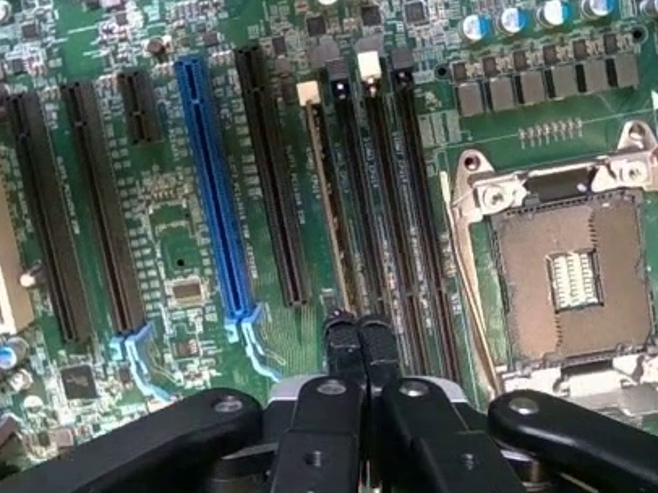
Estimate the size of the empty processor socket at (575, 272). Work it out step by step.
Actual size ≈ 5.6 cm
Edge pixels: (564, 202), (589, 359)
Apparent size = sqrt((589 - 564)^2 + (359 - 202)^2) = 159 px
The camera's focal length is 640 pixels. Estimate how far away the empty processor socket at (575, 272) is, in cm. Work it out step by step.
Distance = focal length * actual size / apparent size = 640 * 5.6 / 159 = 22.5 cm
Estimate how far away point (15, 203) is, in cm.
22.9
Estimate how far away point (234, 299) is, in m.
0.221
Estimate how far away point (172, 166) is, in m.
0.226
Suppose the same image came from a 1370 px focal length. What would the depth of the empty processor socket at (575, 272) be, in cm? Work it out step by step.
Distance = focal length * actual size / apparent size = 1370 * 5.6 / 159 = 48.3 cm
